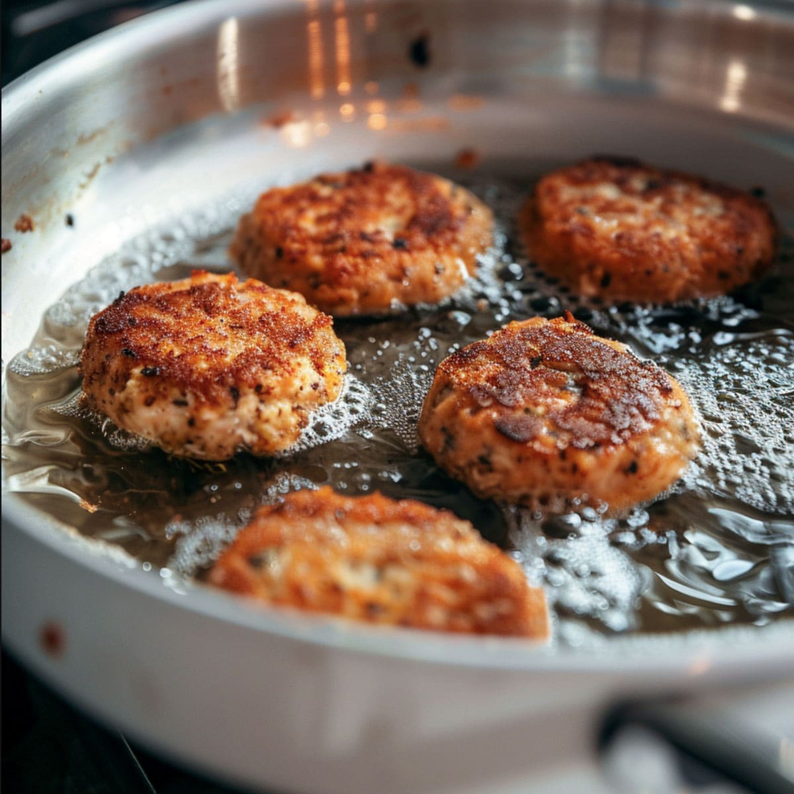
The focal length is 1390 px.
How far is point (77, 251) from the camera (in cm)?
41.7
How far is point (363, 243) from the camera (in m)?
0.403
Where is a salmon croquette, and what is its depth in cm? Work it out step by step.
Pixel: (381, 565)
Opposite edges: (233, 541), (543, 596)
Size in the image = sqrt((543 - 233)**2 + (596 - 541)**2) = 315 px
Real size ~ 6.8 cm
Depth = focal length * real size / size in the image = 1390 * 6.8 / 315 = 30.0 cm
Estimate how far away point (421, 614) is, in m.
0.292
